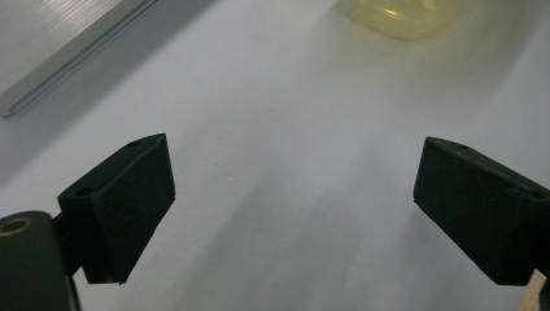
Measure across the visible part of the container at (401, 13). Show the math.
Physical size ≈ 6.1 cm
Edges: (352, 20), (457, 20)
Size in pixels = 457 - 352 = 105 px
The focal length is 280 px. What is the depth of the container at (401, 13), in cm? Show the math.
Distance = focal length × physical size / size in pixels = 280 × 6.1 / 105 = 16.3 cm
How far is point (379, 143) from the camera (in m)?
0.137
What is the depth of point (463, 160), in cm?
7.5
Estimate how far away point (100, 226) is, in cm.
6.4
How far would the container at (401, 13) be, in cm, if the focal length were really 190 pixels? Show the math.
Distance = focal length × physical size / size in pixels = 190 × 6.1 / 105 = 11.0 cm
